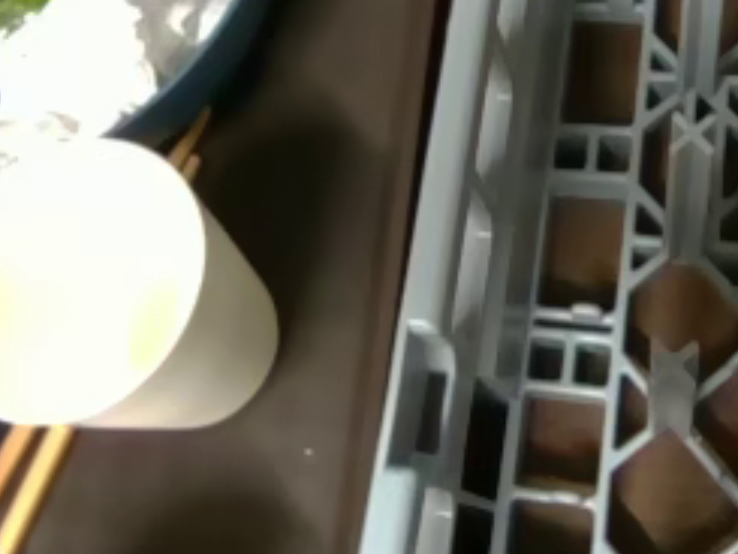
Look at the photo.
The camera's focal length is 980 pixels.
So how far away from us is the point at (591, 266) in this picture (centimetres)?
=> 30.4 cm.
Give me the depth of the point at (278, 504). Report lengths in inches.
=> 12.3 in.
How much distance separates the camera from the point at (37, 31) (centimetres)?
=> 36.1 cm.
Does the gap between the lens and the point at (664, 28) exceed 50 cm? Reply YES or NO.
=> NO.
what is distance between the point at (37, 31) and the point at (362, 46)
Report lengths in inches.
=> 4.7 in.
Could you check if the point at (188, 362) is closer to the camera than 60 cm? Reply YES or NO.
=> YES.
